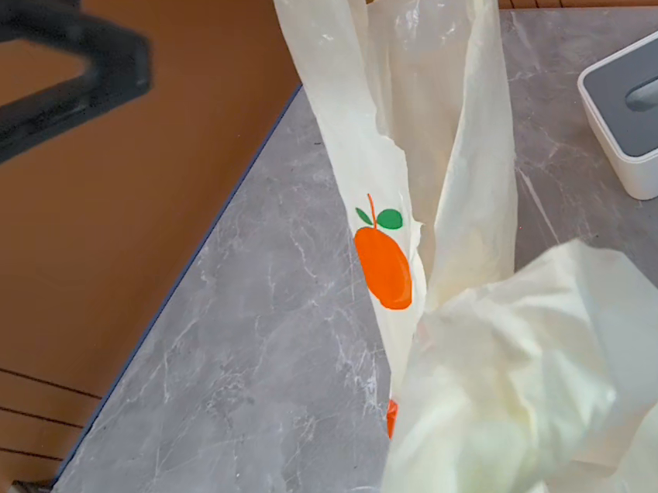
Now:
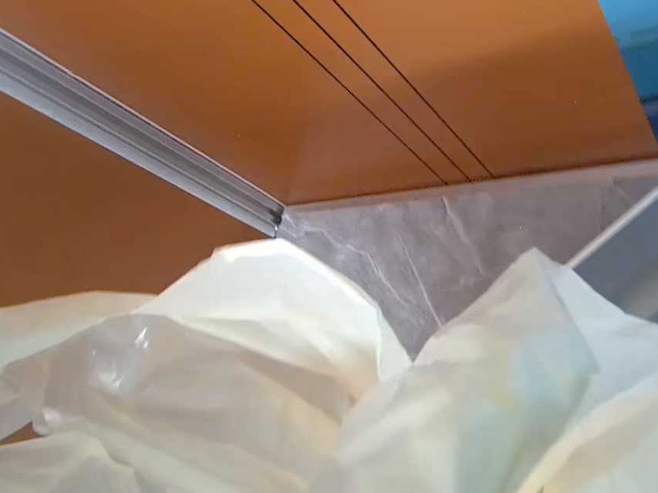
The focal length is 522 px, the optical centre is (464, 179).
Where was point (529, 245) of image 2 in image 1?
[588, 53]
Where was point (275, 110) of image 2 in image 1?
out of view
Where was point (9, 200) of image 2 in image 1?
out of view
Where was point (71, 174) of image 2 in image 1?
out of view
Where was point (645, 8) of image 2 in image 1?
out of view
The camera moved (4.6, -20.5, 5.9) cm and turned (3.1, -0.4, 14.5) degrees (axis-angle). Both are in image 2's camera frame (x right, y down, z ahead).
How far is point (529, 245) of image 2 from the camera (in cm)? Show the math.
Match in image 1: (588, 53)
Lens distortion: small, but non-square pixels can throw off triangulation
Estimated depth ≈ 56.4 cm
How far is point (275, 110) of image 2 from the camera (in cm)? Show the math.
Match in image 1: out of view, so can't triangulate
Estimated depth ≈ 60.9 cm
